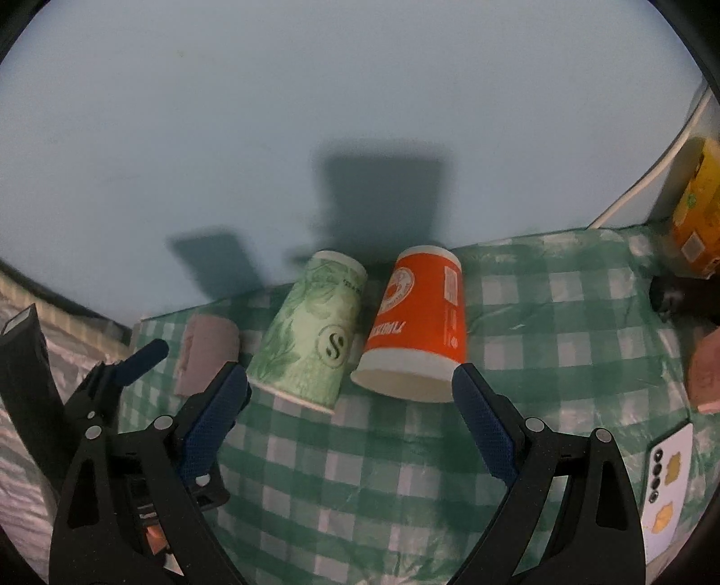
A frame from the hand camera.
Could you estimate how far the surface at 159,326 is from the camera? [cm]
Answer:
41.7 centimetres.
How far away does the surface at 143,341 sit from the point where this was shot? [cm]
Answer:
42.6 centimetres.
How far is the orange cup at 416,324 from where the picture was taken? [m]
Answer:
0.165 metres.
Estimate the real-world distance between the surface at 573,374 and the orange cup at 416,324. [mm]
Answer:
152 millimetres.
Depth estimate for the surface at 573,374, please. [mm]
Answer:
166 millimetres.
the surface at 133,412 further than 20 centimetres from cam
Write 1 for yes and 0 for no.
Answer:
1
